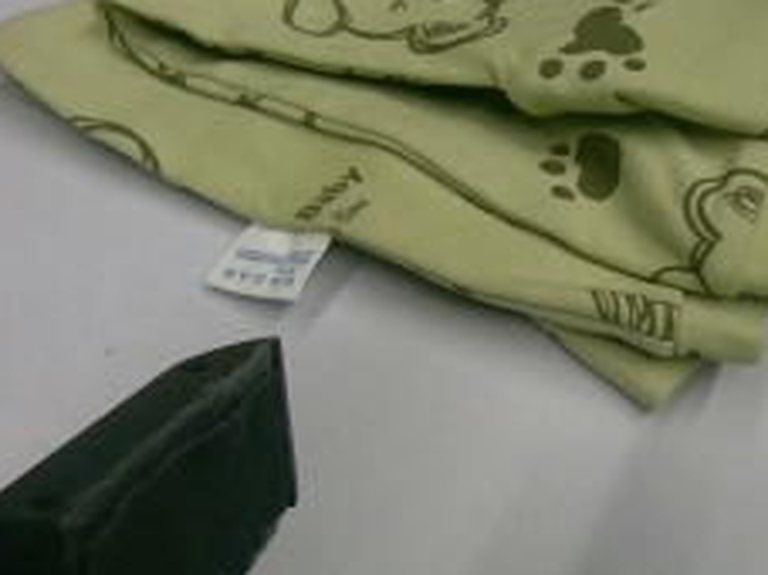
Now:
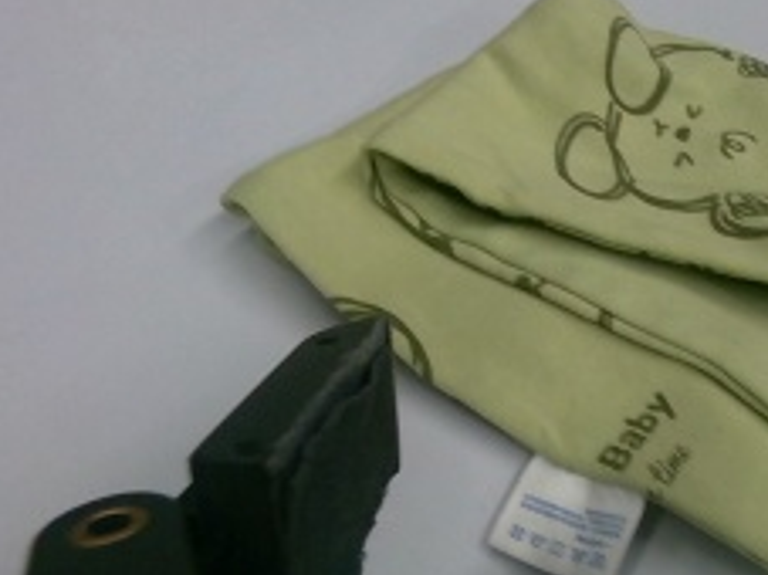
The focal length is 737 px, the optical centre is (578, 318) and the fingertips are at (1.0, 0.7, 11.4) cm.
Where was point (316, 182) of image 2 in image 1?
[60, 35]
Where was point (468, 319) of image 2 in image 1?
[196, 130]
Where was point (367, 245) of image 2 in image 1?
[108, 82]
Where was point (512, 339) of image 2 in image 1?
[233, 142]
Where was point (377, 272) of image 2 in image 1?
[115, 99]
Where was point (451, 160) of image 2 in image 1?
[178, 9]
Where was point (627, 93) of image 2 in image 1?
out of view
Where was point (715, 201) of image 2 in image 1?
[414, 29]
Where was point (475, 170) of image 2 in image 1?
[201, 17]
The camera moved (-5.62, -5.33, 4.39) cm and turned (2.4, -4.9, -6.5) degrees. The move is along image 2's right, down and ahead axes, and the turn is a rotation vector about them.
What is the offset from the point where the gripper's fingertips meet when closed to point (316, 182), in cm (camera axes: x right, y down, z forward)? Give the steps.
Match in image 1: (60, 35)
Lens distortion: small
Without the rotation = (60, 35) rotated by (-2.4, 4.9, 6.5) degrees = (187, 34)
Shift in y = 34 - 182 = -148 px
Pixels from centre = 34 - 318 = -284 px
Depth = (focal length · move down - pixels from centre · move ahead) / shift = (737 · (-5.33) - (-284) · 4.39) / (-148) = (-3928.21 - (-1246.76)) / (-148) = -2681.45 / (-148) = 18.1 cm
Right of the camera = (x - centre x) · depth / focal length = (316 - 578) · 18.1 / 737 = -6.4 cm
Down from the camera = (y - centre y) · depth / focal length = (182 - 318) · 18.1 / 737 = -3.3 cm
From the fingertips = (right, down, depth) - fingertips = (-6.4, -3.3, 18.1) - (1.0, 0.7, 11.4) = (-7.4, -4.0, 6.7) cm
If I closed now, would that point be between the fingertips? no
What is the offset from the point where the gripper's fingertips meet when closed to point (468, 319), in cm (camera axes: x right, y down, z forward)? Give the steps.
Match in image 1: (196, 130)
Lens distortion: small
Without the rotation = (196, 130) rotated by (-2.4, 4.9, 6.5) degrees = (297, 133)
Shift in y = 133 - 319 = -186 px
Pixels from centre = 133 - 318 = -185 px
Depth = (focal length · move down - pixels from centre · move ahead) / shift = (737 · (-5.33) - (-185) · 4.39) / (-186) = (-3928.21 - (-812.15)) / (-186) = -3116.06 / (-186) = 16.8 cm
Right of the camera = (x - centre x) · depth / focal length = (468 - 578) · 16.8 / 737 = -2.5 cm
Down from the camera = (y - centre y) · depth / focal length = (319 - 318) · 16.8 / 737 = 0.0 cm
From the fingertips = (right, down, depth) - fingertips = (-2.5, 0.0, 16.8) - (1.0, 0.7, 11.4) = (-3.5, -0.7, 5.4) cm
If I closed now, would that point be between the fingertips? no
